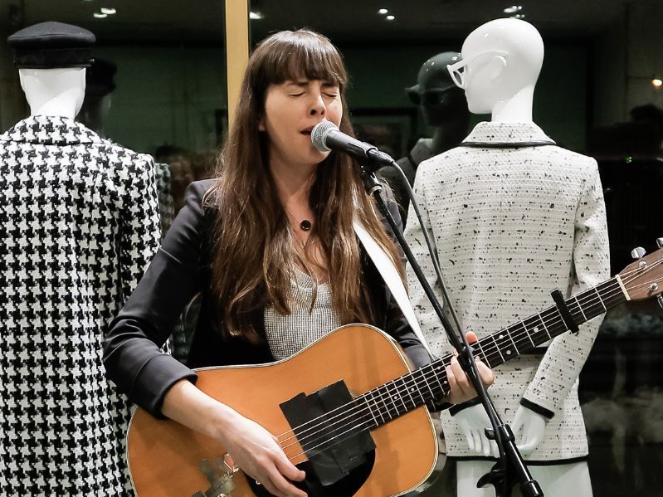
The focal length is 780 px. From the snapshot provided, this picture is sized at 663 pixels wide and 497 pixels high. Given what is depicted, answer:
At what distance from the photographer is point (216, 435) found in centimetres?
137

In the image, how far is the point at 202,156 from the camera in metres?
2.87

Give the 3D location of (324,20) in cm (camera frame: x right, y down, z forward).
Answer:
(-3, -83, 285)

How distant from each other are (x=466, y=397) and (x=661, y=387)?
1.94 meters

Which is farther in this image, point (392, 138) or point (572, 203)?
point (392, 138)

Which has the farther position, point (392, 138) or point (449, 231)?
point (392, 138)

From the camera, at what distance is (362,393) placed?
1544 millimetres

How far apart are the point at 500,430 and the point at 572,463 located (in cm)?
94

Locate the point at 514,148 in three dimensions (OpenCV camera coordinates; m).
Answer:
(0.49, -0.27, 2.10)

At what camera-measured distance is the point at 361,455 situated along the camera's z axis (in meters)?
1.52

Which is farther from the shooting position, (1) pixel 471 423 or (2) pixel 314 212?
(1) pixel 471 423

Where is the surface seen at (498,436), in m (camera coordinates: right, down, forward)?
(0.27, 0.31, 1.29)

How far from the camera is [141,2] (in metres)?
2.80

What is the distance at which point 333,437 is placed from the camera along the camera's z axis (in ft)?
4.99

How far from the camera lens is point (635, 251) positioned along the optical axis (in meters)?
1.57

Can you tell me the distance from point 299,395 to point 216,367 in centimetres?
17

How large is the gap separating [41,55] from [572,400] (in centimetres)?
163

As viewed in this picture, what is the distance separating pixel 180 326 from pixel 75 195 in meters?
0.71

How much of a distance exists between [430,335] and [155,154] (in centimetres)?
130

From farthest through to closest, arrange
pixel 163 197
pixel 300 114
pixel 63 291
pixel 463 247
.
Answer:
pixel 163 197, pixel 463 247, pixel 63 291, pixel 300 114

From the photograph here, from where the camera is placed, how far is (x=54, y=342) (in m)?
1.79

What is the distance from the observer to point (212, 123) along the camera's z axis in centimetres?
285

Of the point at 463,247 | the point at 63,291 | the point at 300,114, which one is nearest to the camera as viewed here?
the point at 300,114
